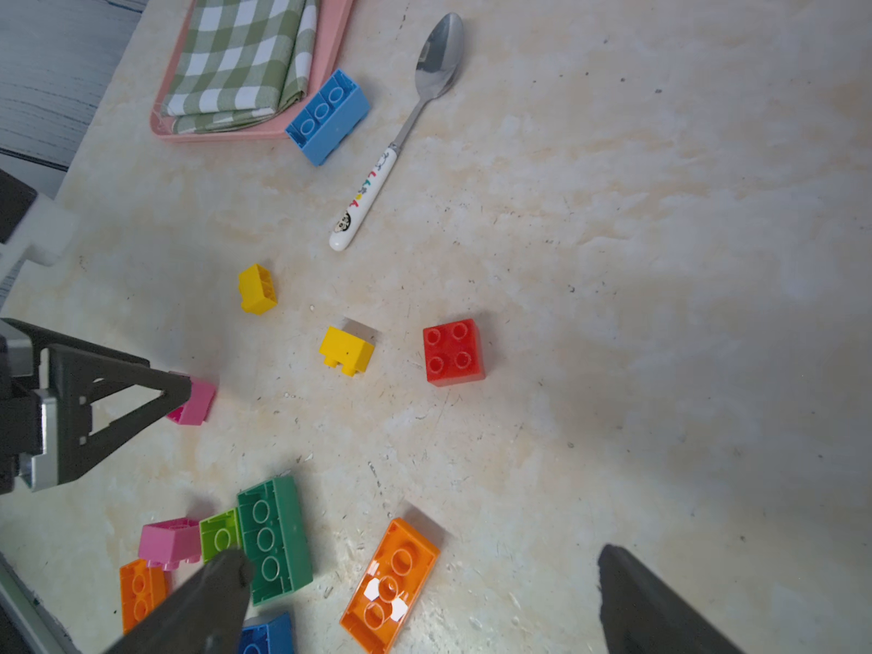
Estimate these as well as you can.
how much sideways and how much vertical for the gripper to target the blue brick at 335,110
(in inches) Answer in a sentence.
The lateral and vertical move bringing the gripper in line with the blue brick at 335,110 is 2.8 inches to the left and 4.5 inches up.
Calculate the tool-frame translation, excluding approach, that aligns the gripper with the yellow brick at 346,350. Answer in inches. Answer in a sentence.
To line the gripper up with the yellow brick at 346,350 in its own frame, it should move 2.1 inches to the left and 0.9 inches down.
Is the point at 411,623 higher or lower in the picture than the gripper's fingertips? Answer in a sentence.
In the picture, the point at 411,623 appears lower than the gripper's fingertips.
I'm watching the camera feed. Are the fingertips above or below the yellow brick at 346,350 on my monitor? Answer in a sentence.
The fingertips appear below the yellow brick at 346,350 in the camera image.
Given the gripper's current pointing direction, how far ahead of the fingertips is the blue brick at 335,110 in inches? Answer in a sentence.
In the pointing direction, the distance still to close between the jaws and the blue brick at 335,110 is 10.4 inches.
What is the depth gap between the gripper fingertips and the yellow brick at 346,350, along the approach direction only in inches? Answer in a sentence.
For the fingertips to be even with the yellow brick at 346,350, the arm must advance 6.1 inches.
